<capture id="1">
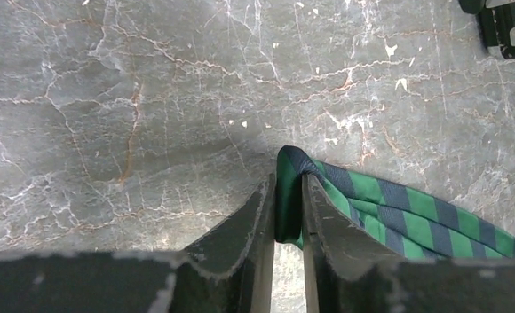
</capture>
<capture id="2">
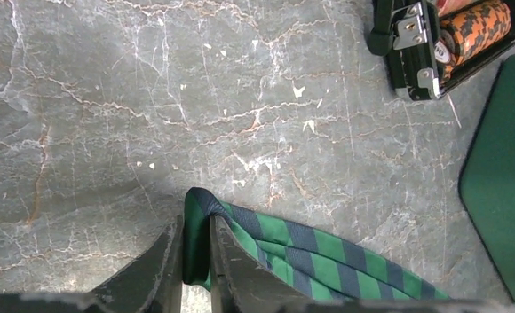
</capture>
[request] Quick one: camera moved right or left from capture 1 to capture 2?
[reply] Right.
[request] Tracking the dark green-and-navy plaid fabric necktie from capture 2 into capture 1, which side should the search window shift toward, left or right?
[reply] Right.
